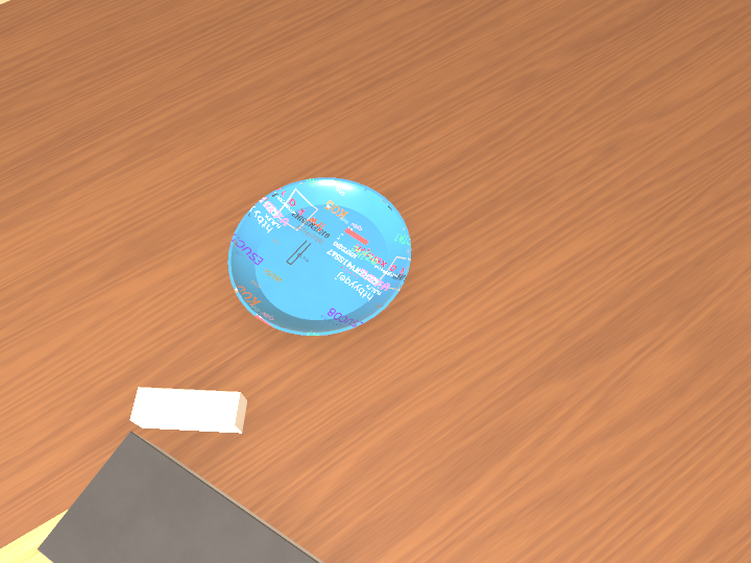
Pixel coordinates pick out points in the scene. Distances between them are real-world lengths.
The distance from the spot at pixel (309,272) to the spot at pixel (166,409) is 6.0 inches.
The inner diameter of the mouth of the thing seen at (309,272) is 5.7 inches.
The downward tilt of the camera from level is 62 degrees.
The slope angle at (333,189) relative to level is 40 degrees.
